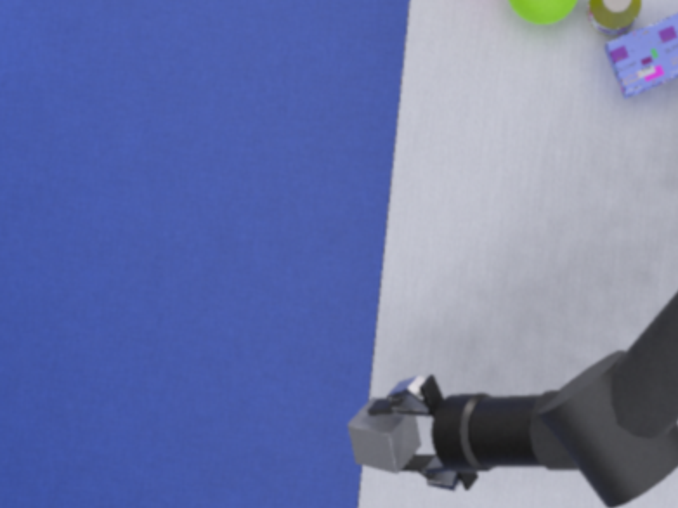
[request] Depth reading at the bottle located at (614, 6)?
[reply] approximately 1.43 m
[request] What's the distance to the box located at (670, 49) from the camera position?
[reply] approximately 1.48 m
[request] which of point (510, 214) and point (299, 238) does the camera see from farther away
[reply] point (299, 238)
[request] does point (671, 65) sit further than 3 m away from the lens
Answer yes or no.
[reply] no
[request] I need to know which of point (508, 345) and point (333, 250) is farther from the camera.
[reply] point (333, 250)
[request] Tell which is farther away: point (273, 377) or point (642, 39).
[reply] point (273, 377)
